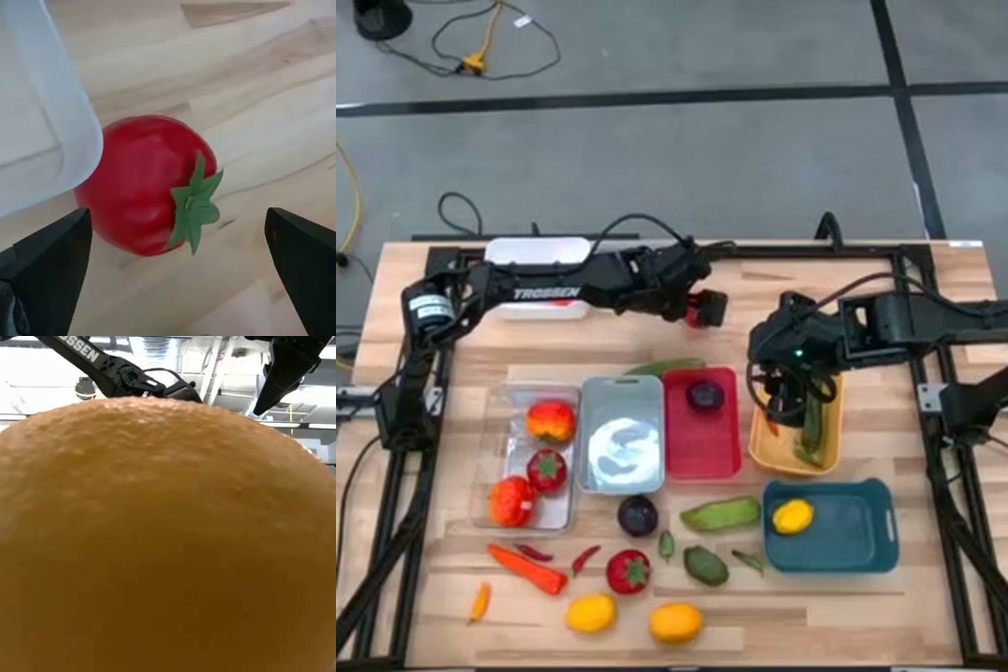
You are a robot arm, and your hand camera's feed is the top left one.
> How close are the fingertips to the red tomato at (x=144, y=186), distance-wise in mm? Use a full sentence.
The distance separating the red tomato at (x=144, y=186) from the fingertips is 24mm.
